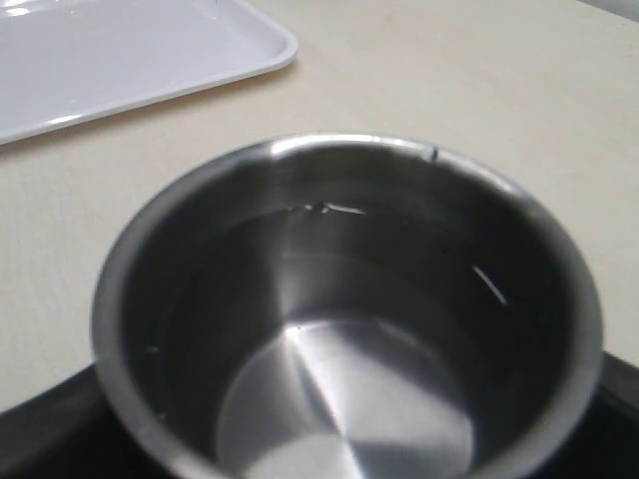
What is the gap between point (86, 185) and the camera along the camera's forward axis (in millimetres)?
216

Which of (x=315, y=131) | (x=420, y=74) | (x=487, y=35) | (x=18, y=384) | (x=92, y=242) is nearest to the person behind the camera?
(x=18, y=384)

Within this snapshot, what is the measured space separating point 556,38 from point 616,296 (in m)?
0.234

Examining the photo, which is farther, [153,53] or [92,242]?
[153,53]

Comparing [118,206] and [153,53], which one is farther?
[153,53]

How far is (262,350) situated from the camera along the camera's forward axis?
4.85 inches

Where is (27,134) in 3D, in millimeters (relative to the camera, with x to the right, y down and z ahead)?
(-133, -39, 228)

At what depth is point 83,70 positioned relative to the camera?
0.289 m

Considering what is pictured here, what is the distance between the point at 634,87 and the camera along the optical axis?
306mm

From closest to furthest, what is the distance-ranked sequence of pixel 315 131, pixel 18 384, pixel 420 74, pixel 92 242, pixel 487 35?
1. pixel 18 384
2. pixel 92 242
3. pixel 315 131
4. pixel 420 74
5. pixel 487 35

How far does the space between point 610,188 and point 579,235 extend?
4.2 centimetres

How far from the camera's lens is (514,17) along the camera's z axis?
1.223 feet

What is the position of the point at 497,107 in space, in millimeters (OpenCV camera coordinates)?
(102, -64, 281)

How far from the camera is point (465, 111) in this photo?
27.6cm

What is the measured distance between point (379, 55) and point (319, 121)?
8.9 centimetres

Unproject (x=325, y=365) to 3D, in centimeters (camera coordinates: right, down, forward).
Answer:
(0.2, 3.6, 12.3)

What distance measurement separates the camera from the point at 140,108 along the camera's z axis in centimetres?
26.2

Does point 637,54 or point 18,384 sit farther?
point 637,54

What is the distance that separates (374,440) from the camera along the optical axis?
0.115 meters

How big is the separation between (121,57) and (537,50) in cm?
27.0

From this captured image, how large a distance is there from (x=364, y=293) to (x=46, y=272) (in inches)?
4.86

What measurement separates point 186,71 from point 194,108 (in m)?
0.042

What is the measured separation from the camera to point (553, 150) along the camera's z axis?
253 millimetres
